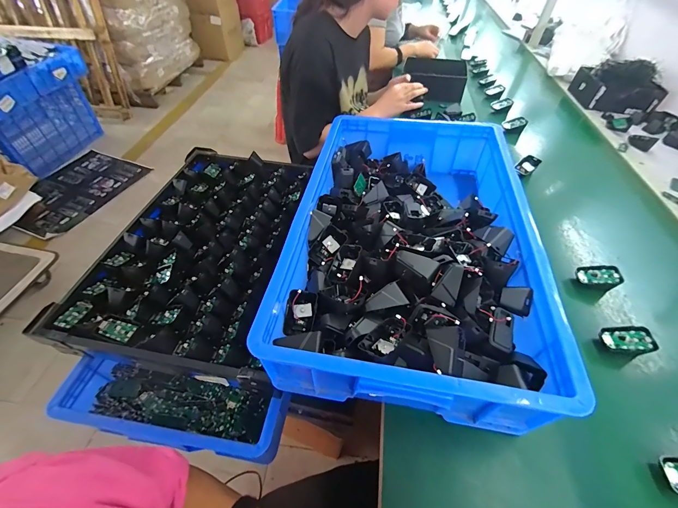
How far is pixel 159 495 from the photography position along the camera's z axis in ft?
0.794

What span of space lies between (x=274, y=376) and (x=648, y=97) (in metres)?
1.570

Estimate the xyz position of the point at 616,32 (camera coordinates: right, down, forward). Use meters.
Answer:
(1.238, -0.987, 1.378)

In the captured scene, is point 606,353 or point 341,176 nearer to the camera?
point 606,353

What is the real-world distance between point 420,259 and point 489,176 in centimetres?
36.2

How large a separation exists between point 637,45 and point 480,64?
0.611 metres

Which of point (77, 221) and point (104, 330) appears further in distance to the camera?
point (77, 221)

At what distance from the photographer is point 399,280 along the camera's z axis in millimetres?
489

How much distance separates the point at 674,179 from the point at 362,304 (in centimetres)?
104.8

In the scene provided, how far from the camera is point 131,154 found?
2.123 m

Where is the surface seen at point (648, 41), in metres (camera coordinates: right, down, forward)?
(1.248, -0.856, 1.244)

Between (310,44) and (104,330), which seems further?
(310,44)

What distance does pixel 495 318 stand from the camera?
17.38 inches

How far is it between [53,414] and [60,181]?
6.862 feet

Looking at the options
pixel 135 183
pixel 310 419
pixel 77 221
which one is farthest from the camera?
pixel 135 183

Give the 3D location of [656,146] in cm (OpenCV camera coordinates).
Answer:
(101.8, -34.5, 98.9)

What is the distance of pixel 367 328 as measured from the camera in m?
0.412

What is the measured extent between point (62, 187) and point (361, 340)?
7.602 feet

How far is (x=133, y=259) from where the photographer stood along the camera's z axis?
2.255ft

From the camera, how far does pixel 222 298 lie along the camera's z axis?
0.602m

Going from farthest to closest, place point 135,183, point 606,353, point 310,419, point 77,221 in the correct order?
point 135,183, point 77,221, point 310,419, point 606,353

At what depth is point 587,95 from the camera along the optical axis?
117.0 centimetres

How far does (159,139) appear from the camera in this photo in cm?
225.6
